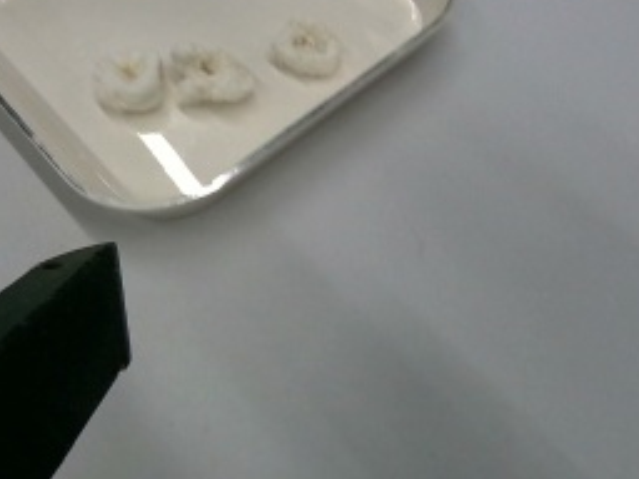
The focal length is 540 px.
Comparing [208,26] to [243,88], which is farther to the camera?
[208,26]

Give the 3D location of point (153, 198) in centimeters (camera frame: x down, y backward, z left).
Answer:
(-1.2, -16.4, 5.0)

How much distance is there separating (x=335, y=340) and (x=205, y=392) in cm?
3.6

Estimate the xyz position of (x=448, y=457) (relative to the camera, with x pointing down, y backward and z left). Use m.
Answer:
(0.054, -0.136, -0.032)

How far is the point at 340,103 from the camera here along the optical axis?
165mm

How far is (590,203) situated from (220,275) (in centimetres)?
11.7

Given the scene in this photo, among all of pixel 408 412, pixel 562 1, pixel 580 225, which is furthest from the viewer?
pixel 562 1

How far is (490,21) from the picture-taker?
0.205m

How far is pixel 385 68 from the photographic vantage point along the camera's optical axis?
0.171 metres

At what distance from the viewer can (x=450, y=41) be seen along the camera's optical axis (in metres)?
0.201

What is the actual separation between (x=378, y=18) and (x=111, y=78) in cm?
9.8

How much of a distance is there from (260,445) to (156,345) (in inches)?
1.51

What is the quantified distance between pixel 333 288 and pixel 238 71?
0.076 m

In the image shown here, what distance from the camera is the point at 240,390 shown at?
142 millimetres

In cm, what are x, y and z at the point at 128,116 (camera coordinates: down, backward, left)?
(-4.0, -17.8, 6.2)

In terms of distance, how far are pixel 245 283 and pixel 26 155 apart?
0.275 ft

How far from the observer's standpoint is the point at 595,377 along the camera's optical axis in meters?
0.145

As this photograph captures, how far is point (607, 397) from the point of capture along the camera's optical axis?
143mm

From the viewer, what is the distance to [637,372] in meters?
0.146

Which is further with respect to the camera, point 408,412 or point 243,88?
point 243,88

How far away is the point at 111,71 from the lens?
0.173 m

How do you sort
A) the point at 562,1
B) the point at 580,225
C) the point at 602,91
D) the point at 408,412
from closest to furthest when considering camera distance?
the point at 408,412 → the point at 580,225 → the point at 602,91 → the point at 562,1
